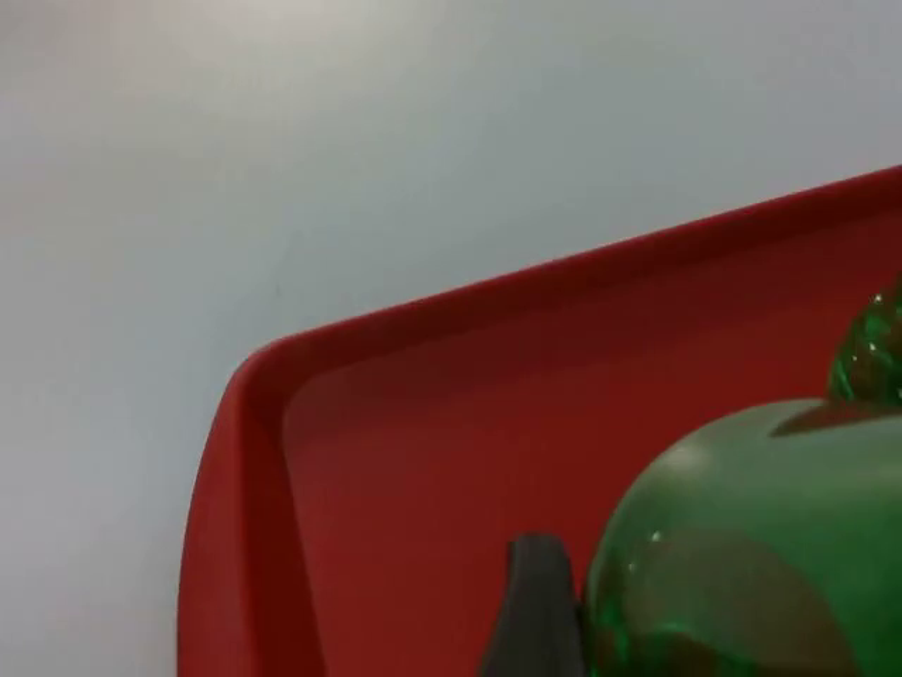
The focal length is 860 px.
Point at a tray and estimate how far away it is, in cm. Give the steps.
Pixel: (386, 444)
Endpoints: (184, 562), (824, 378)
Size in pixels = √((824 - 184)² + (562 - 378)²) = 666 px
Real size ≈ 21.1 cm
Distance from the camera = focal length · real size / size in pixels = 860 · 21.1 / 666 = 27.2 cm
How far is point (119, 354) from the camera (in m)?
0.32
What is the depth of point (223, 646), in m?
0.24
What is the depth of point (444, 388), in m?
0.30
